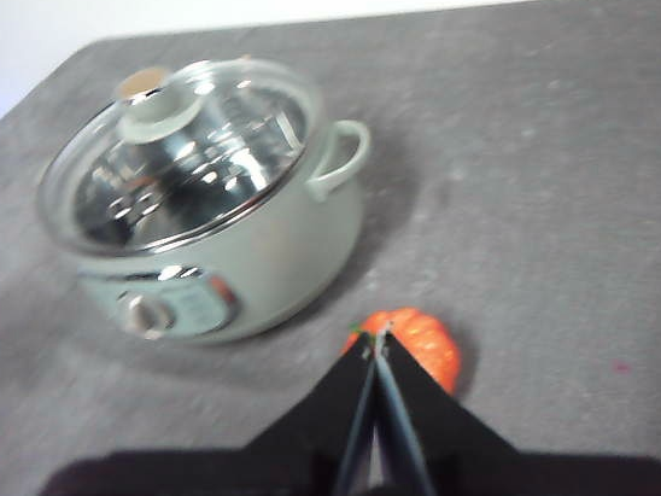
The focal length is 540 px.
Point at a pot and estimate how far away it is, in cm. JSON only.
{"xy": [220, 143], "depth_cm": 50.4}
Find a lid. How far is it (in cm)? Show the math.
Location: (196, 143)
Edges: (93, 254), (264, 62)
Apparent span = √((264 − 93)² + (254 − 62)²) = 257 px
Real span ≈ 21.6 cm
Distance from the camera = focal length × real span / apparent span = 540 × 21.6 / 257 = 45.4 cm
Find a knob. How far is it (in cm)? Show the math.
Location: (145, 315)
Edges: (118, 305), (171, 326)
Apparent span = √((171 − 118)² + (326 − 305)²) = 57 px
Real span ≈ 3.9 cm
Distance from the camera = focal length × real span / apparent span = 540 × 3.9 / 57 = 36.9 cm
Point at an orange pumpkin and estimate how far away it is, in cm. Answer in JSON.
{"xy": [421, 332], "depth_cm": 36.9}
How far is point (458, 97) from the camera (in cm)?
62.3
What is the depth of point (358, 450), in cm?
9.7
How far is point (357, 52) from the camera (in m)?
0.745
